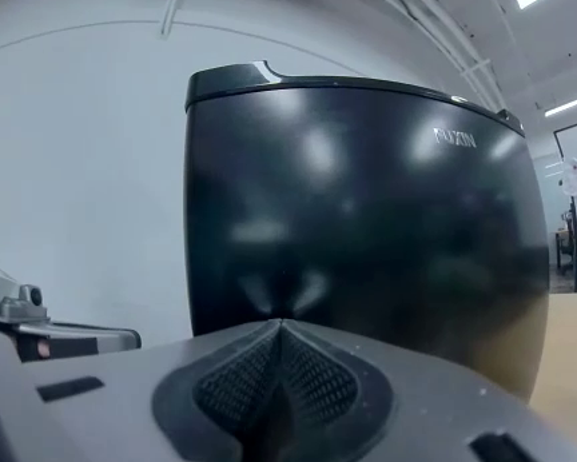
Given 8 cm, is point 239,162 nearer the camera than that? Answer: No.
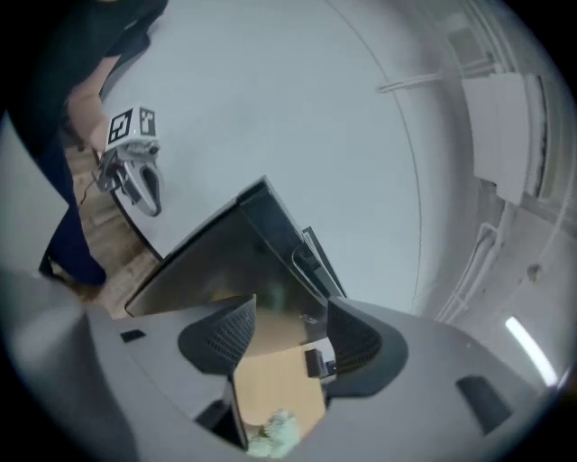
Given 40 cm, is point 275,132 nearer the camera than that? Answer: No.
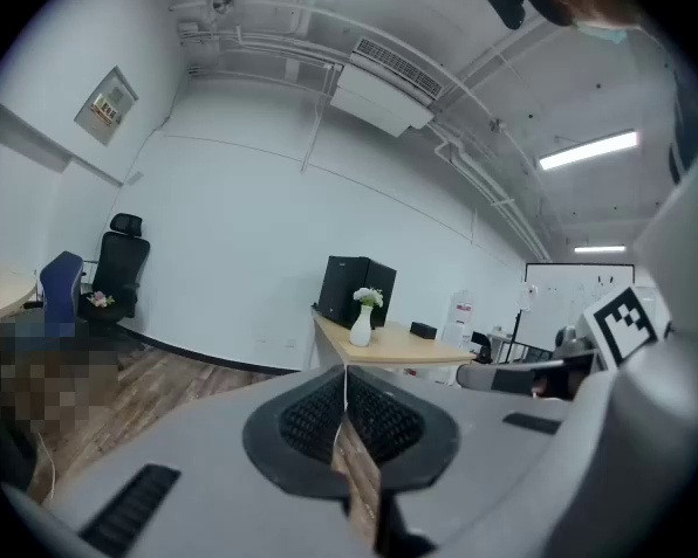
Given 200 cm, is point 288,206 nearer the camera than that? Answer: Yes.
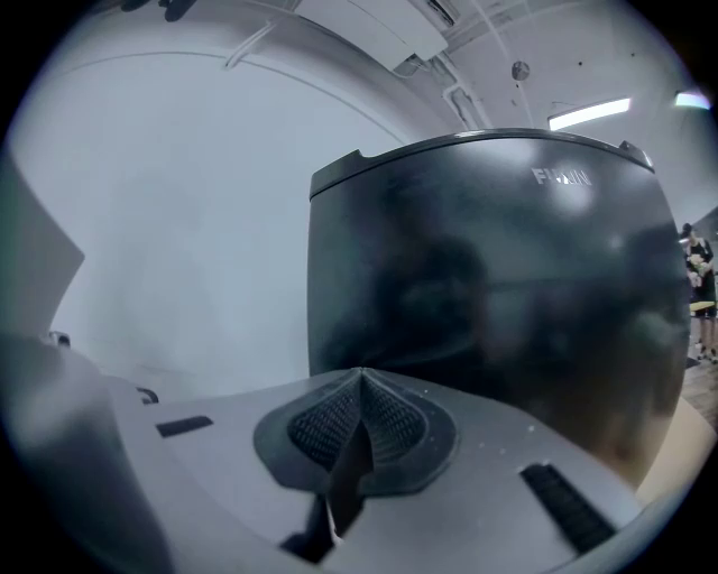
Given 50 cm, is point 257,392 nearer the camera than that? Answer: Yes.
